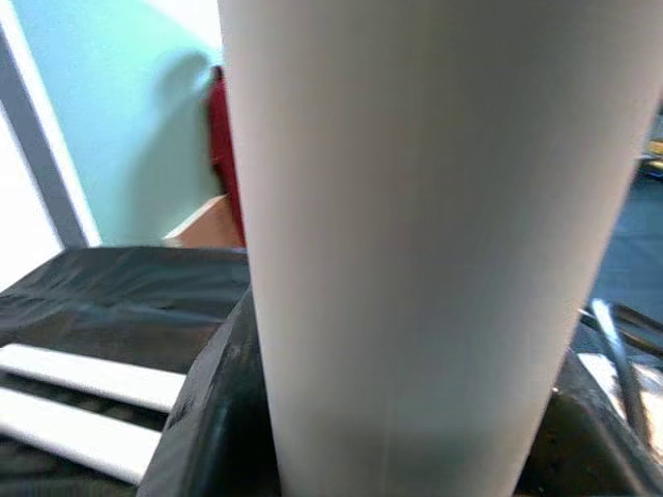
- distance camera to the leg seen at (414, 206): 4.3cm.
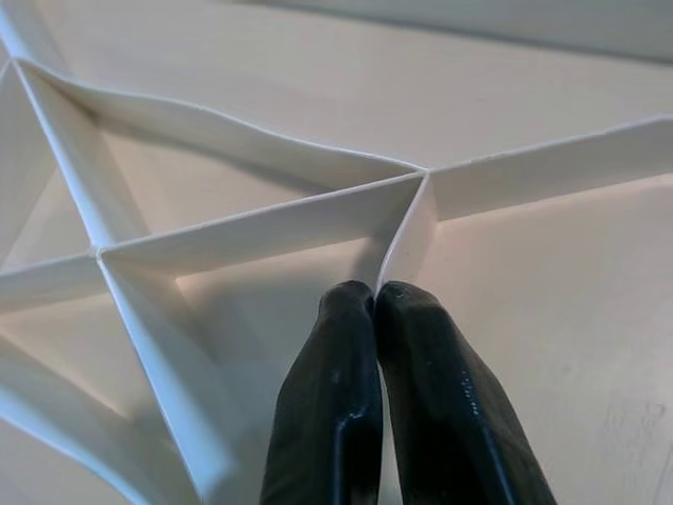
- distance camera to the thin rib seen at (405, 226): 10.9cm.
